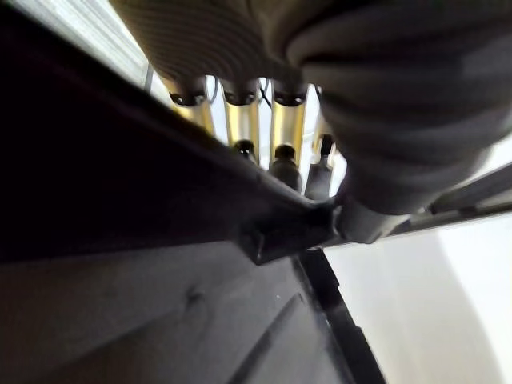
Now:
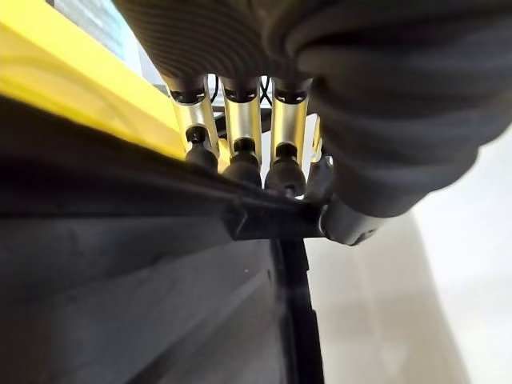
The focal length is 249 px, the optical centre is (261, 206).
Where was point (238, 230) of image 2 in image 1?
on the gripper
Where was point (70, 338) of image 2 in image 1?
out of view
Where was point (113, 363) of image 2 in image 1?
out of view
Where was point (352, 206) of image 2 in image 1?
on the gripper
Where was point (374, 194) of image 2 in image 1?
on the gripper
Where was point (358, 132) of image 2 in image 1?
on the gripper
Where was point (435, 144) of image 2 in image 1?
on the gripper
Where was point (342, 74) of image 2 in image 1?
on the gripper
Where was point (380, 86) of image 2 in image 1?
on the gripper
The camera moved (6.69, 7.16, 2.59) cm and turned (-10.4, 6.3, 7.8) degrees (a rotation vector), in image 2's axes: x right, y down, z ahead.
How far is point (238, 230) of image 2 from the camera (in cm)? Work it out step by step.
Match in image 1: it moves with the camera, so can't triangulate
Estimated depth ≈ 10.6 cm
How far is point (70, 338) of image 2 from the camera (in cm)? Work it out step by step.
Match in image 1: out of view, so can't triangulate
Estimated depth ≈ 6.1 cm
